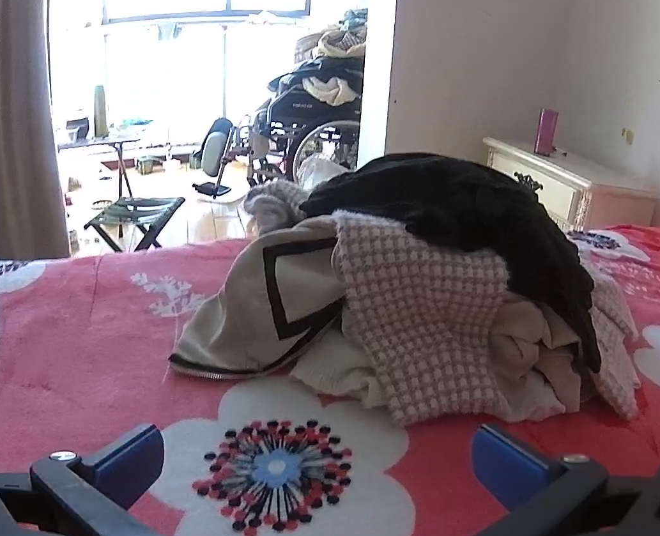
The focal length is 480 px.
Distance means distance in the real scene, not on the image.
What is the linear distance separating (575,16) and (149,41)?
8.603ft

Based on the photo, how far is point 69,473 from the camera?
3.07 inches

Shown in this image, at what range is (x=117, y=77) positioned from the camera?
2.908 meters

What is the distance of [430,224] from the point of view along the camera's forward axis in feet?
1.639

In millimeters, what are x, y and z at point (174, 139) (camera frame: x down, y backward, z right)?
(-929, -3186, -1092)

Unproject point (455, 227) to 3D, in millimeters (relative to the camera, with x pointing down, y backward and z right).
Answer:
(-44, -492, 132)

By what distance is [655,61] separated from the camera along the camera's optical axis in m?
1.309

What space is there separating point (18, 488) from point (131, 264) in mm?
741

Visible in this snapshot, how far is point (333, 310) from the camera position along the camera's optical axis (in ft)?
1.762

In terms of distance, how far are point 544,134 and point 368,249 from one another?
4.498 ft

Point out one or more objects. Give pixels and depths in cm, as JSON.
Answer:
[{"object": "black garment", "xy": [474, 206], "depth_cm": 51.0}, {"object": "black diamond", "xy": [278, 299], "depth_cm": 55.9}, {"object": "red flowered bed", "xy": [71, 328], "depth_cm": 59.0}, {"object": "checked knit", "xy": [416, 321], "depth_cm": 50.3}]

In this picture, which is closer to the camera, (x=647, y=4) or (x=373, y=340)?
(x=373, y=340)

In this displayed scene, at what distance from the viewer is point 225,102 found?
3.174 m

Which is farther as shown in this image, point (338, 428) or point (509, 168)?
point (509, 168)

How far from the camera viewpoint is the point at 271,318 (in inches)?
21.83

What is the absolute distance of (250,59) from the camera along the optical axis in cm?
308.4

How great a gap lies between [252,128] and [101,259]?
1.731m

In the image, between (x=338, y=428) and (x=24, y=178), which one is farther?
(x=24, y=178)
